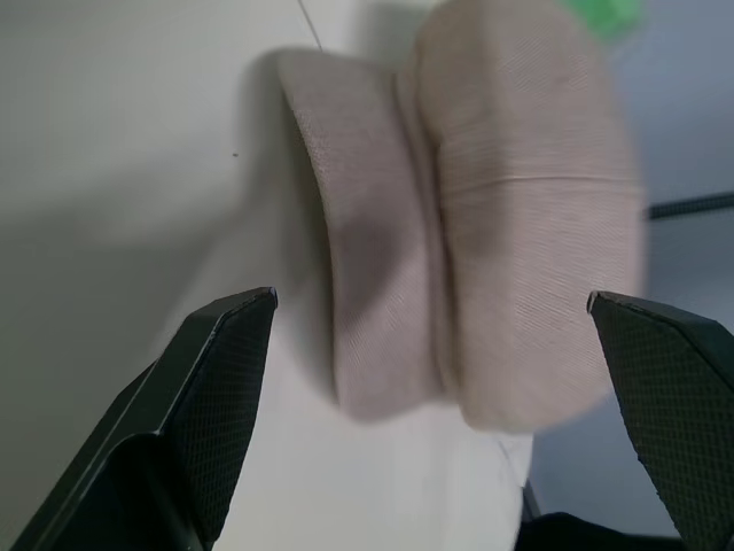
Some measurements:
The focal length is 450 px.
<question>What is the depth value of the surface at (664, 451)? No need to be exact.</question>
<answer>3 inches</answer>
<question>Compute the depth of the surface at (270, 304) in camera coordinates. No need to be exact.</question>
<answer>4 inches</answer>
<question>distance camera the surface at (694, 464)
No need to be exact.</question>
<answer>3 inches</answer>
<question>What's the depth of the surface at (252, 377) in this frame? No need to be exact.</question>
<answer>3 inches</answer>
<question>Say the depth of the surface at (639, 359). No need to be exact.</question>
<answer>3 inches</answer>
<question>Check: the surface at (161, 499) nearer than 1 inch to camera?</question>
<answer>no</answer>
